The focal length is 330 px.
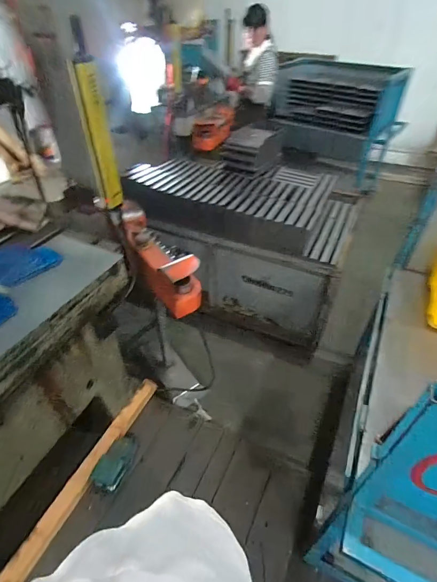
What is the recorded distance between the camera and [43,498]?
109.1 centimetres

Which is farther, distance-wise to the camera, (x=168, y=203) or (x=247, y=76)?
(x=247, y=76)

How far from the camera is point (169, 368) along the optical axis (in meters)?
1.62

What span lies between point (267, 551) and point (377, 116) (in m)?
2.71

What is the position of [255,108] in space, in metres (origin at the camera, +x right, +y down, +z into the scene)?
(0.246, -1.214, 2.175)

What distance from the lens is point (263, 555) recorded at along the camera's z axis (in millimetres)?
1092

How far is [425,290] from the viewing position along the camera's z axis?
1.20m

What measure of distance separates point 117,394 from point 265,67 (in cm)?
209.9

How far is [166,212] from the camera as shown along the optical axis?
149.9 cm

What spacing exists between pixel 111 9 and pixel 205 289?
168.4cm

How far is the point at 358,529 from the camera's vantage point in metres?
0.67

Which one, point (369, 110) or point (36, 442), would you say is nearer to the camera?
point (36, 442)

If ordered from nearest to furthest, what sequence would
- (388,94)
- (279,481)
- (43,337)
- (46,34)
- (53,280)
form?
(43,337), (53,280), (279,481), (46,34), (388,94)

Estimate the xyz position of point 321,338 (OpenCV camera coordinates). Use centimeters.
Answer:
(54.1, 25.0, 171.6)

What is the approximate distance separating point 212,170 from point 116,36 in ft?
3.55

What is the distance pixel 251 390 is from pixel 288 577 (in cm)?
75.3

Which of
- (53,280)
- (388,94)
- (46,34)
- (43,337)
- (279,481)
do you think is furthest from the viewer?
(388,94)

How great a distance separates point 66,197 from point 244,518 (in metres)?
2.44

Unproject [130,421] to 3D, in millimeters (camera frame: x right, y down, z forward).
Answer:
(-363, 540, 1355)

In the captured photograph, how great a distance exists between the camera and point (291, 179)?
1.68 m

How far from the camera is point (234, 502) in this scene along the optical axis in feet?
3.93

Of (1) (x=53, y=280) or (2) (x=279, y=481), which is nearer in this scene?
(1) (x=53, y=280)

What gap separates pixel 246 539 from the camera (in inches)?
44.02
